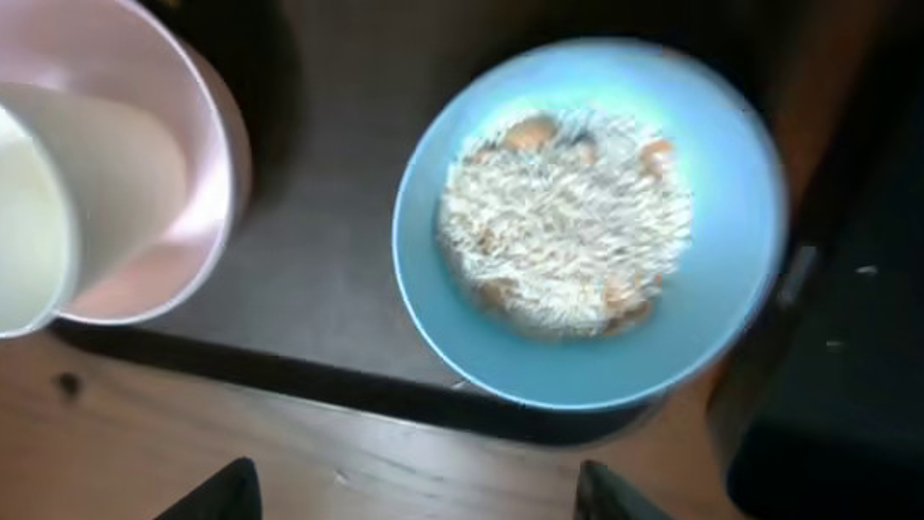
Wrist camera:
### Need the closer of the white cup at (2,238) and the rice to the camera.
The white cup

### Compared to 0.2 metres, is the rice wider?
No

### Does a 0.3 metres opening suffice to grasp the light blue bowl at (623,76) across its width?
Yes

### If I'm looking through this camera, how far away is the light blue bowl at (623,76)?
0.170 metres

